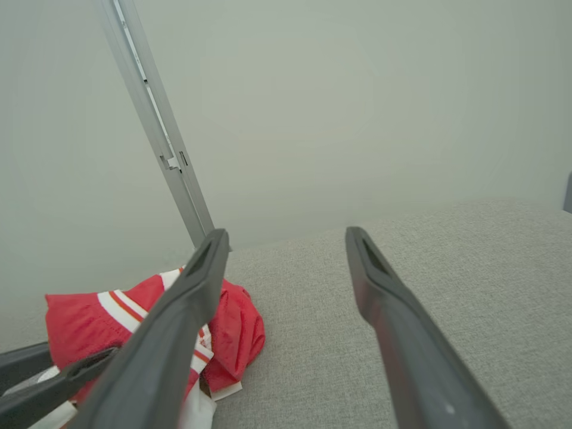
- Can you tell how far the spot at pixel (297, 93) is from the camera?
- 25.6 in.
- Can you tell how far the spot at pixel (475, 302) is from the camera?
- 10.9 in.
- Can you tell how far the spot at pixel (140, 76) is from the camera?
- 24.7 in.
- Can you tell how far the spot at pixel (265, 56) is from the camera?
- 24.4 in.
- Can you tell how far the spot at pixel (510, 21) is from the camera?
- 24.1 in.
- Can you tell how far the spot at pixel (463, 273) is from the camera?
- 12.4 in.
